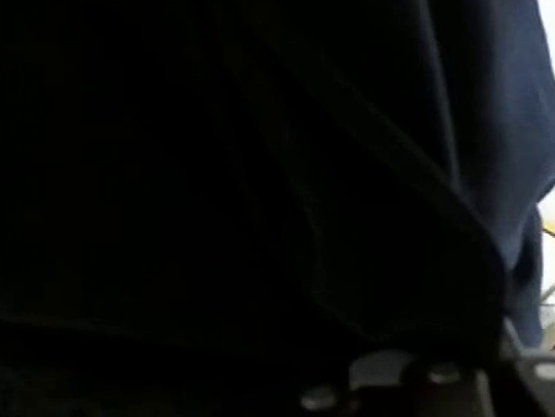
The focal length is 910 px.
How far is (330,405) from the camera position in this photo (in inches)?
4.72

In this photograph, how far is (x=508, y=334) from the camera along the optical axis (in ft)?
0.475

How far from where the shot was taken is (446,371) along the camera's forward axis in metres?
0.132

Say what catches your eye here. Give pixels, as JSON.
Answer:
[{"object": "cloth", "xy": [46, 78]}]

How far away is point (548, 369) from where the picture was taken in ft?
0.431

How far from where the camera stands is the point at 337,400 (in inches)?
4.82
